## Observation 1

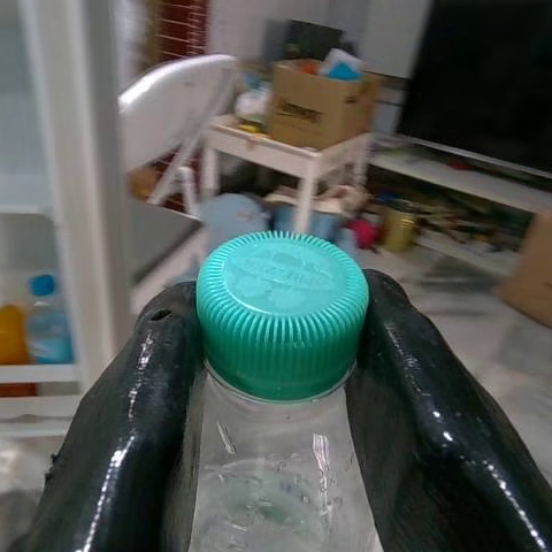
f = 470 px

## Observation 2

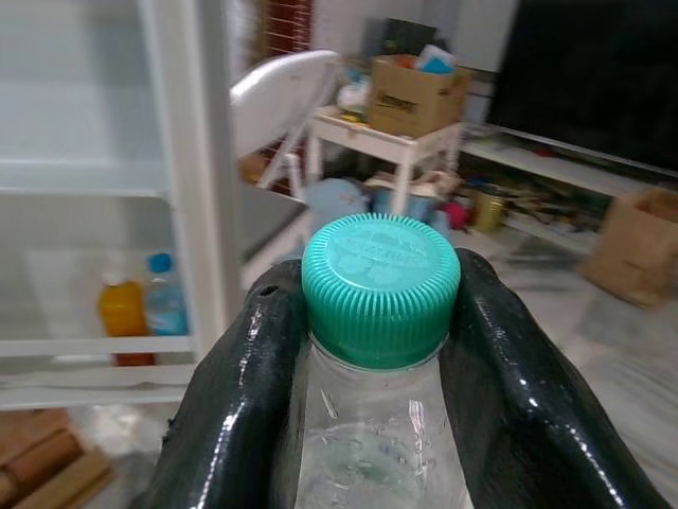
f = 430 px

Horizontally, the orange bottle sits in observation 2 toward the left.
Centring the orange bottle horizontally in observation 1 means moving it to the right.
